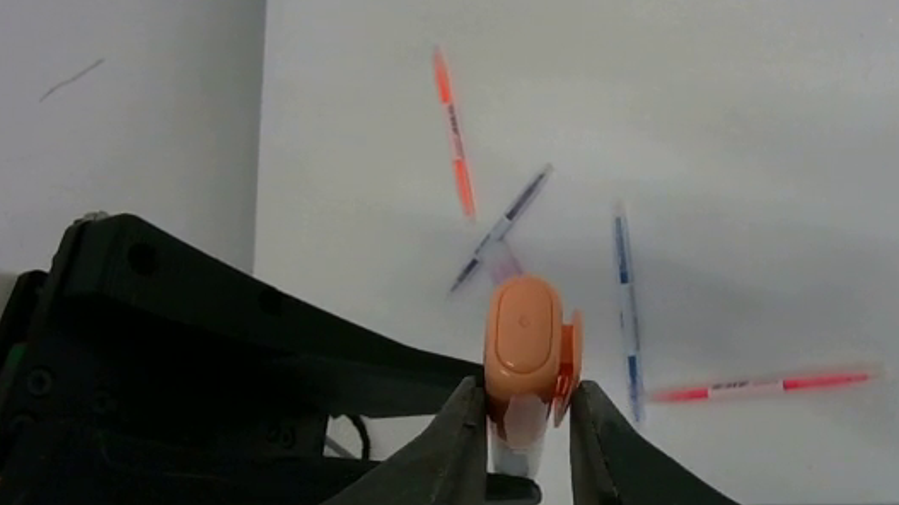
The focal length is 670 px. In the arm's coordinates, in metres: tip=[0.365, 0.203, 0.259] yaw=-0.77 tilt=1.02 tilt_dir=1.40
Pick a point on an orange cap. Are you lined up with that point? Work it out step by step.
Orange cap: pixel (527, 335)
Going straight down, the gripper lands at: (884, 303)
Error right in the image ≈ 0.015 m (measured parallel to the ground, though from here the point appears left of the landing spot)
Error up in the image ≈ 0.016 m (measured parallel to the ground, though from here the point appears below the landing spot)
Image right, in the arm's axes = (cos(yaw), sin(yaw)) = (cos(-0.77), sin(-0.77)) = (0.718, -0.696)
Image up, in the arm's axes = (-sin(yaw), cos(yaw)) = (0.696, 0.718)
Move = error right · image right + error up · image up = 0.015 · (0.718, -0.696) + 0.016 · (0.696, 0.718) = (0.022, 0.001) m
New position = tip + move = (0.365, 0.203) + (0.022, 0.001) = (0.387, 0.204) m
Length of the move = √(0.022² + 0.001²) = 0.022 m
Lined up (within 0.02 m)? 0.022 ≥ 0.02, so no
